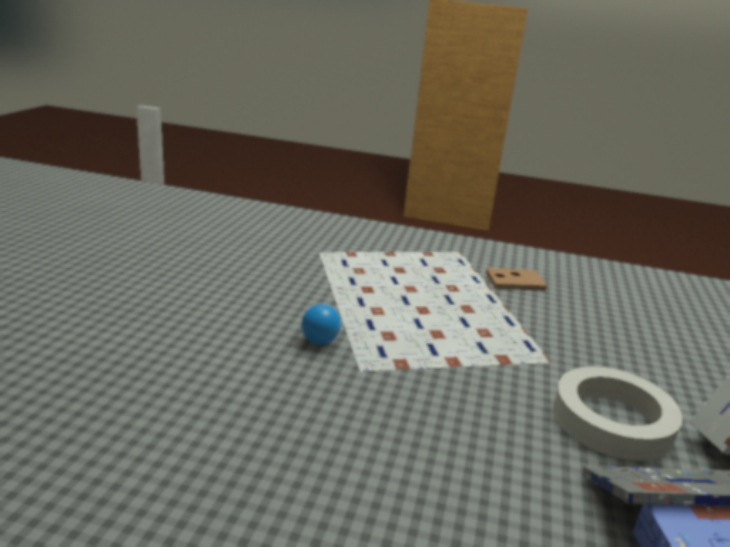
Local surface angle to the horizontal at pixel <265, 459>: 0°
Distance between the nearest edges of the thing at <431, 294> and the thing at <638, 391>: 4.7 cm
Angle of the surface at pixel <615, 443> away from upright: 0°
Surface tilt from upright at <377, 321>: 90°
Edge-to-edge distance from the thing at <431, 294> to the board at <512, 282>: 0.6 cm
